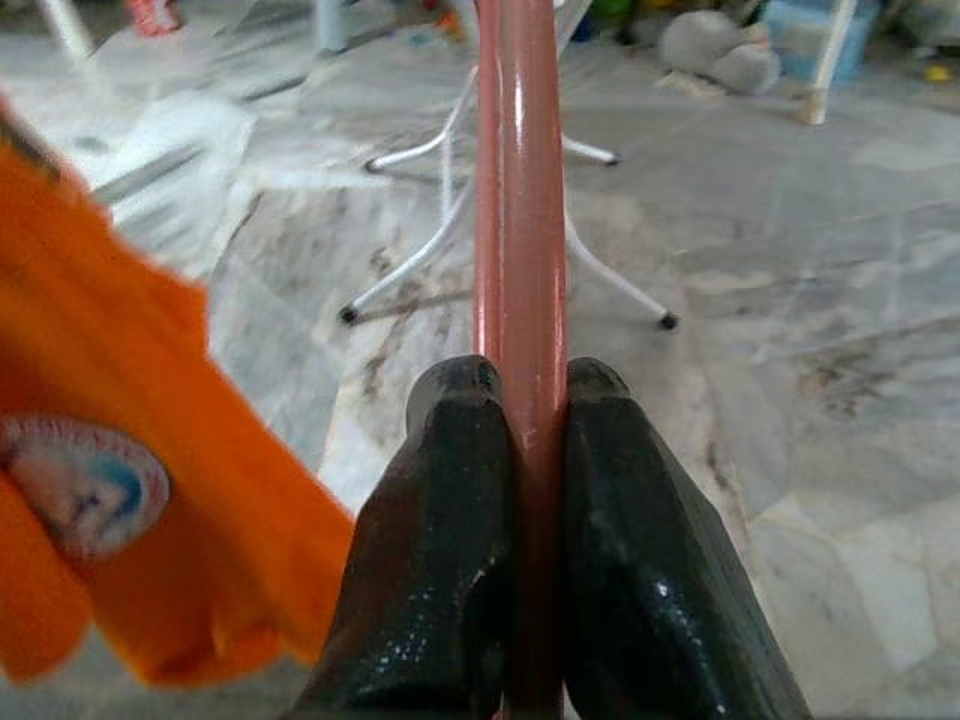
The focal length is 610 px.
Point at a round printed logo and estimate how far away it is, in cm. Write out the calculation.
Pixel: (95, 486)
Opposite edges: (31, 506), (124, 435)
Size in pixels = √((124 - 31)² + (506 - 435)²) = 117 px
Real size ≈ 4.7 cm
Depth = focal length · real size / size in pixels = 610 · 4.7 / 117 = 24.5 cm
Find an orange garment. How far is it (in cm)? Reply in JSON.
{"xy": [165, 468], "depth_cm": 27.5}
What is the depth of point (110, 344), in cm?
24.8
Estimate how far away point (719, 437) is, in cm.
92.6
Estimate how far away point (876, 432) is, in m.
0.94
